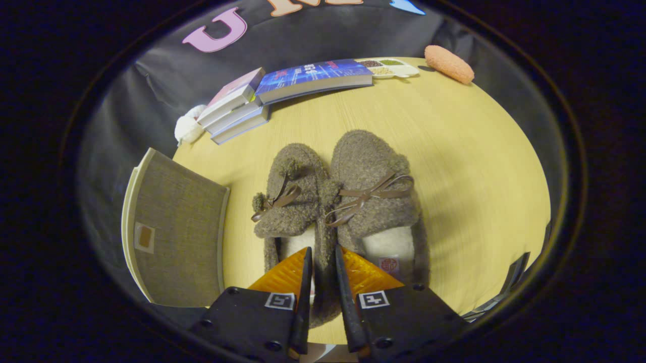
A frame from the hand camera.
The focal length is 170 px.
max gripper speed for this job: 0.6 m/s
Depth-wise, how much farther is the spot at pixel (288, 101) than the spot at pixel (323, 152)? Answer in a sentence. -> Compared with the spot at pixel (323, 152), the spot at pixel (288, 101) is farther from the lens by 3.5 inches.
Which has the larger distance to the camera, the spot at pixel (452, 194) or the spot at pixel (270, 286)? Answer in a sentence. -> Seen from the camera, of the spot at pixel (452, 194) and the spot at pixel (270, 286) the further one is the spot at pixel (452, 194).
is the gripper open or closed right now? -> it's open a little
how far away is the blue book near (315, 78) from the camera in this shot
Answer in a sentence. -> The blue book near (315, 78) has a depth from the camera of 10.9 inches.
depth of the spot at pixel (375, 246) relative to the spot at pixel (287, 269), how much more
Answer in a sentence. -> The depth of the spot at pixel (375, 246) exceeds that of the spot at pixel (287, 269) by 2.5 inches.
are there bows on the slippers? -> yes, there are
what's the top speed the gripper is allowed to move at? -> the gripper can move at up to 0.6 m/s.
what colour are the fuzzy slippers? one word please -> brown
